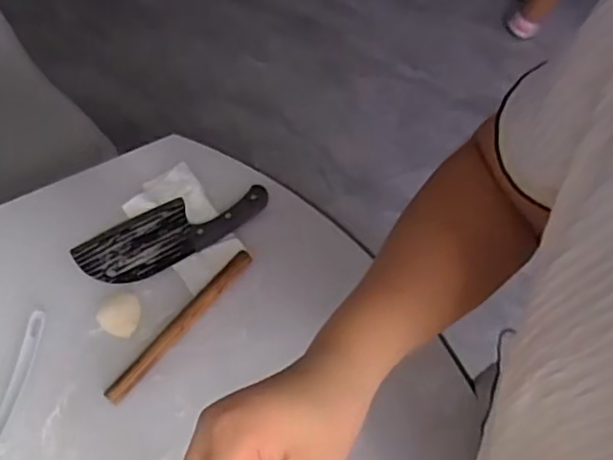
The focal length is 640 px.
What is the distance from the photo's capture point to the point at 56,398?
0.684 m

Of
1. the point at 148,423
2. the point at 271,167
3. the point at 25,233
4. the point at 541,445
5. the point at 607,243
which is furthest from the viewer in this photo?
the point at 271,167

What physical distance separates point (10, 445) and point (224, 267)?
1.020ft

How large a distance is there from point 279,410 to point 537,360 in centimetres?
12.6

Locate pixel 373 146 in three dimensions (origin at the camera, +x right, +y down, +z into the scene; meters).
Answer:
(0.200, -0.259, 2.047)

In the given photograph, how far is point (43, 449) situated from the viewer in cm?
65.9

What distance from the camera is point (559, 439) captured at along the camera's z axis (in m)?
0.312

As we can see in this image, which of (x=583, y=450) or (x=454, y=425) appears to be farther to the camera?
(x=454, y=425)

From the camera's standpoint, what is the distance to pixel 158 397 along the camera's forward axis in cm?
69.6

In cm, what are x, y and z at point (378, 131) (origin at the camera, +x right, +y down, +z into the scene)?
(21.8, -30.5, 205.6)

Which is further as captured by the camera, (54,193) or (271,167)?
(271,167)

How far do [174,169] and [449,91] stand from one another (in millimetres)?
1423

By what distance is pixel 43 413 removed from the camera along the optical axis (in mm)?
676

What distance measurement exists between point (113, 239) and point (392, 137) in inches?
54.76

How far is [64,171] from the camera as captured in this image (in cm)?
128.2

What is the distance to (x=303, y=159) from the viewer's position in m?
2.013

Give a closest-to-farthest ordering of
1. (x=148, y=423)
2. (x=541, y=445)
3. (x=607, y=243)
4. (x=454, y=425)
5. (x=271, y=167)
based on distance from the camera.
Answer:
(x=607, y=243) → (x=541, y=445) → (x=148, y=423) → (x=454, y=425) → (x=271, y=167)

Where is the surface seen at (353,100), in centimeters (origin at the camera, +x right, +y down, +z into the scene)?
(14.1, -40.3, 204.7)

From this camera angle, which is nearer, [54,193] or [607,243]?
[607,243]

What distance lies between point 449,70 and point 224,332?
1571mm

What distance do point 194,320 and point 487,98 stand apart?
160.1 cm

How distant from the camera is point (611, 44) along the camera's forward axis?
0.304 m

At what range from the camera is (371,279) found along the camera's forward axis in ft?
1.335
